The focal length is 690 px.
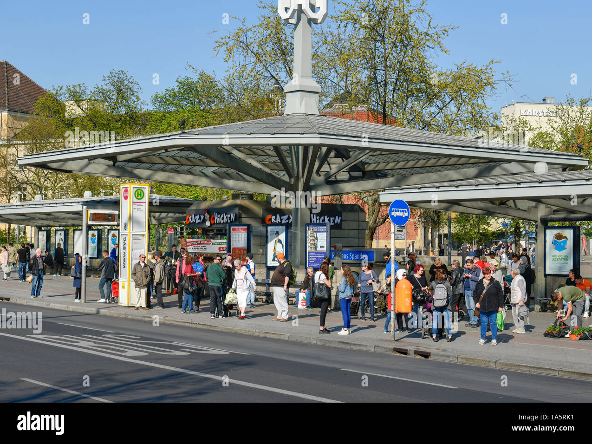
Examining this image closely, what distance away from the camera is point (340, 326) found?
60.0 feet

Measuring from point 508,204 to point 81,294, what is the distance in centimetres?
1527

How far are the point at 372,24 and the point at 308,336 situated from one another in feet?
78.5

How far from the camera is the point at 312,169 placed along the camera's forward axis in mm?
26031

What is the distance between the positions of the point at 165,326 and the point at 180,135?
237 inches

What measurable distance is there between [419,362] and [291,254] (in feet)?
49.2

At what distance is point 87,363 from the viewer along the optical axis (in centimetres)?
1152

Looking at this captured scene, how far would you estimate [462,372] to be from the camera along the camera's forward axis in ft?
40.6

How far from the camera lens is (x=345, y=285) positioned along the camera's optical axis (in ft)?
56.4

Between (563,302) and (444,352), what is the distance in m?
4.17

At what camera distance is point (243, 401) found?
28.8 ft

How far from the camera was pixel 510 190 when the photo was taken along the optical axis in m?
18.4

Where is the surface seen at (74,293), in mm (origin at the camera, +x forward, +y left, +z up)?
(26513, 8478, -2752)

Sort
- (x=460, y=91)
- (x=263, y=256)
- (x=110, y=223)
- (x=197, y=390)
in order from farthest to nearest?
(x=460, y=91), (x=263, y=256), (x=110, y=223), (x=197, y=390)

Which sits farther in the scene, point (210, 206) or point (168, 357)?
point (210, 206)

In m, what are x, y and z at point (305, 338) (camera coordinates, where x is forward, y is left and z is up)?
(16.52, -0.22, -2.78)

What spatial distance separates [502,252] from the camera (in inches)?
2250

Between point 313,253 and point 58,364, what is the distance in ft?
43.2

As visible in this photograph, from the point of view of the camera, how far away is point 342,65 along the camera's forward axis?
36.5 m

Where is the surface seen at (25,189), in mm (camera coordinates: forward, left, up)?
(60617, 23701, 2871)

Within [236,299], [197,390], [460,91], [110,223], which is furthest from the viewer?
[460,91]

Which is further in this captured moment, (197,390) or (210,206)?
(210,206)

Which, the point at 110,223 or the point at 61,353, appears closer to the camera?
the point at 61,353
